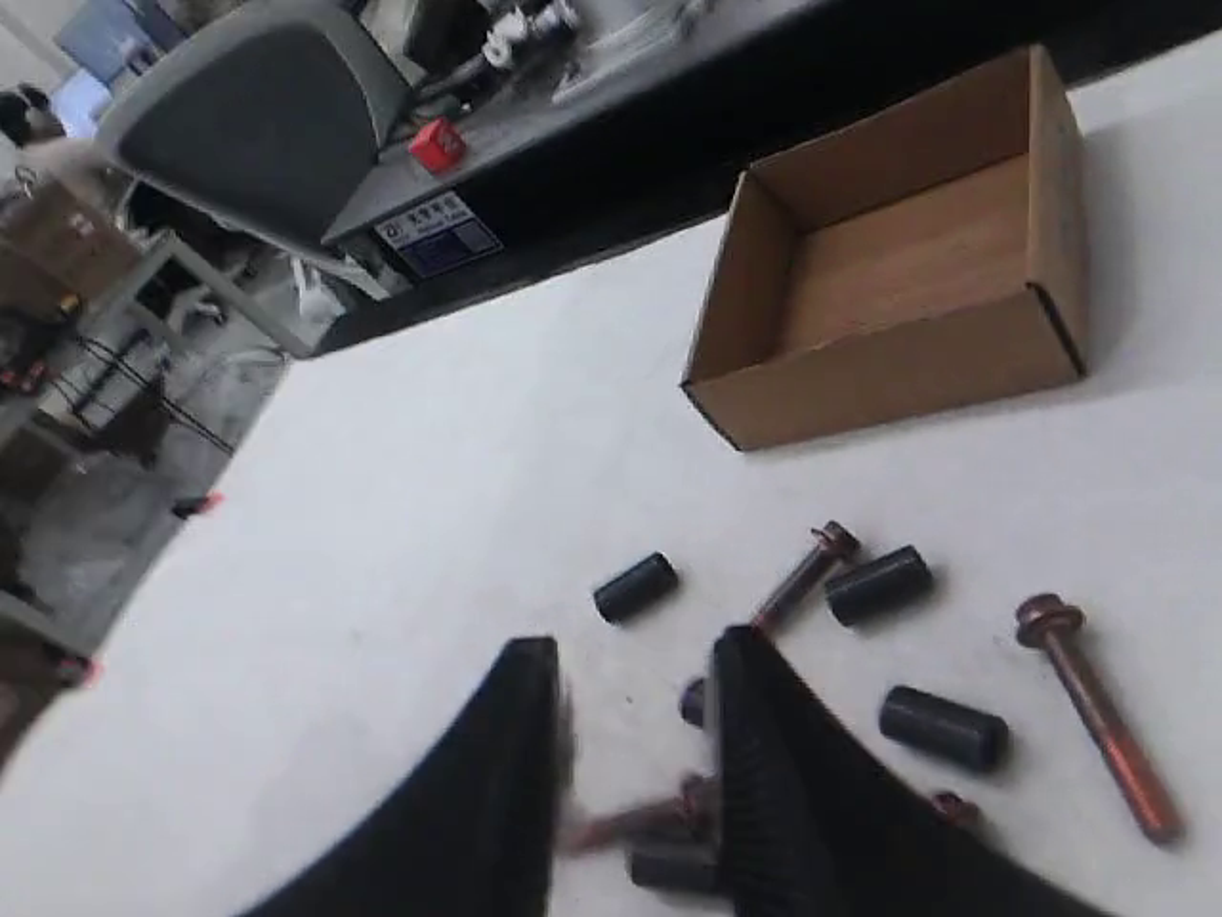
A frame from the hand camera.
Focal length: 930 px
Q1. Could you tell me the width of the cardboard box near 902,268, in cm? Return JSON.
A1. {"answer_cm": 16.2}

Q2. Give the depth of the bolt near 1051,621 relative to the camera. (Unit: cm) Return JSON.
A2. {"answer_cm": 28.2}

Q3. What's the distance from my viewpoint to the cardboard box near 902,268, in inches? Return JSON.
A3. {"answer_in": 17.7}

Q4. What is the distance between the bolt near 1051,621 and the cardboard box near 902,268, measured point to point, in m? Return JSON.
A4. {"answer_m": 0.213}

